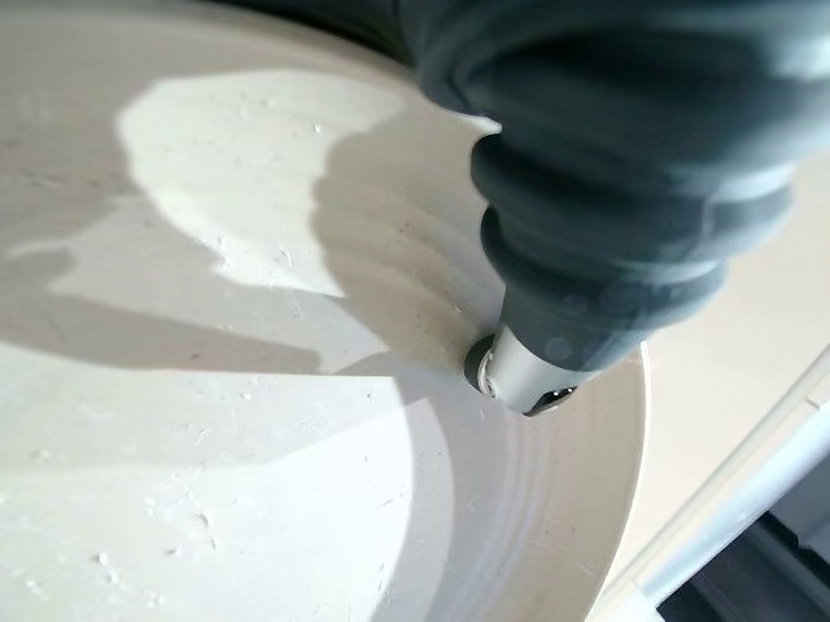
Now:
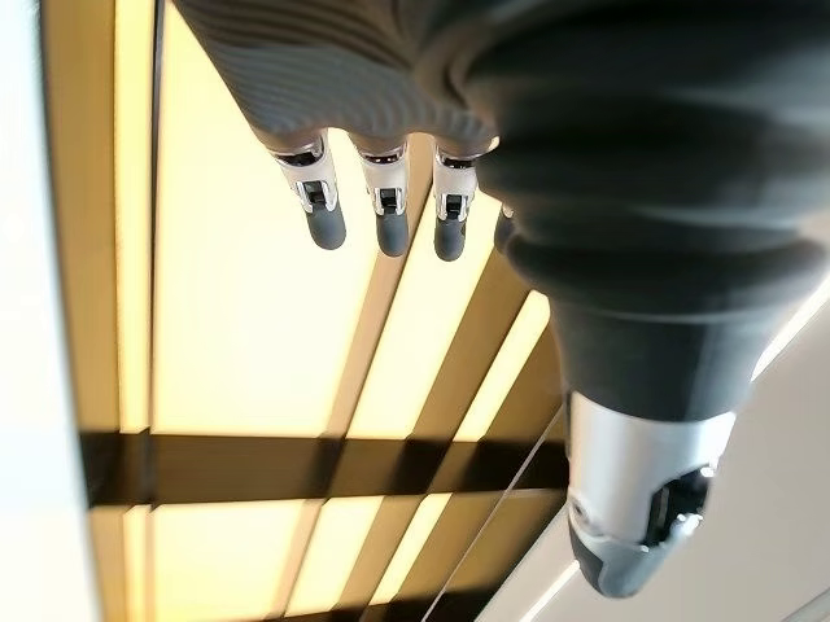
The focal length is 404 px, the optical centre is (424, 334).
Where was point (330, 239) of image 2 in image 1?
moved
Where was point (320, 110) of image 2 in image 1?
moved
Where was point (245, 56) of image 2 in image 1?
moved
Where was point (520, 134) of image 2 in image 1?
on the gripper
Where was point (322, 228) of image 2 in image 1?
moved
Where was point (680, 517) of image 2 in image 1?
moved
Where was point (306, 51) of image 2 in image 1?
moved
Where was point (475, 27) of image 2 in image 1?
on the gripper
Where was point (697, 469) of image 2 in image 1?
moved
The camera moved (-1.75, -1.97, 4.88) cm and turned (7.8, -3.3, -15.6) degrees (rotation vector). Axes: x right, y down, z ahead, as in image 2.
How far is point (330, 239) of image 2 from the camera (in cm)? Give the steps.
Match in image 1: it moved, so can't triangulate
Depth by eye ~ 18.2 cm
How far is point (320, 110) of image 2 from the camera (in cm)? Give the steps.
Match in image 1: it moved, so can't triangulate
Depth by eye ~ 9.8 cm
